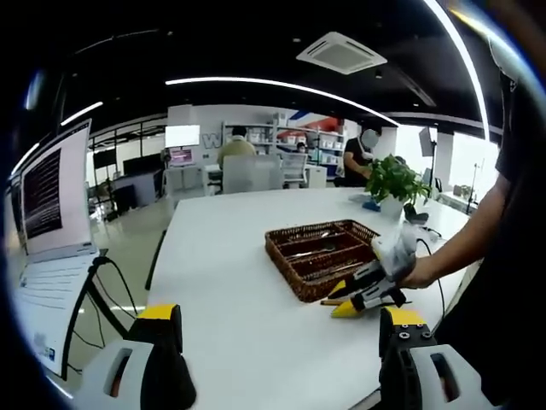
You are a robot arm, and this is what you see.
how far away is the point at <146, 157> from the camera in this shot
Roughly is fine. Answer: roughly 11 feet
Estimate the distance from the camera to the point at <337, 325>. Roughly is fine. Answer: roughly 1 foot
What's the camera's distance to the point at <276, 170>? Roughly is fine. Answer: roughly 5 feet
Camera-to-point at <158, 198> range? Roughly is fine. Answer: roughly 11 feet
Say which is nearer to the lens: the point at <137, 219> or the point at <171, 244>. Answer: the point at <171, 244>
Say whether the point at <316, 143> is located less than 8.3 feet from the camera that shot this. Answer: nope
